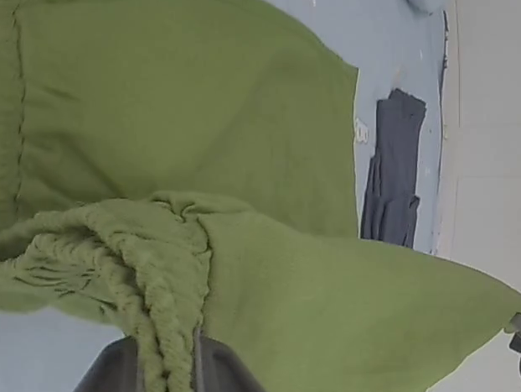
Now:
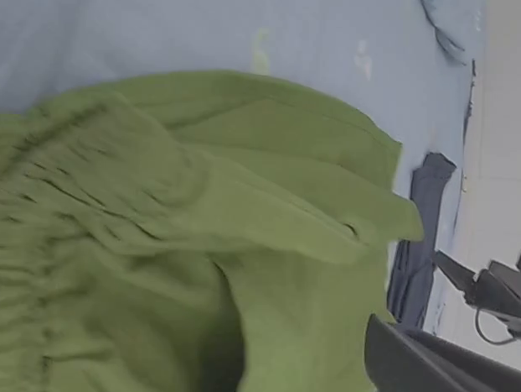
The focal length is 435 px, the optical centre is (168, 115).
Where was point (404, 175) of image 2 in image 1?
[367, 102]
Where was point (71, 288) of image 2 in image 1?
[38, 79]
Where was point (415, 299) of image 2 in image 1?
[394, 226]
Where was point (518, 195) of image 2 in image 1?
[499, 138]
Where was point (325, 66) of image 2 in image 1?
out of view
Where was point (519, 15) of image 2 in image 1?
out of view
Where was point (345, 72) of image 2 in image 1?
out of view
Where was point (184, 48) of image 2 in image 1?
out of view
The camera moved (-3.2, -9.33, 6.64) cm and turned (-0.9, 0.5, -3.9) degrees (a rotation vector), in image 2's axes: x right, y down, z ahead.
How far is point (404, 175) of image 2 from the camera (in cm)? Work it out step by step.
In image 1: (367, 102)
Lens distortion: too large to triangulate
Depth by eye ≈ 55.1 cm
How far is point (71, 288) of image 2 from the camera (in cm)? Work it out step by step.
In image 1: (38, 79)
Lens distortion: too large to triangulate
Depth by eye ≈ 15.7 cm
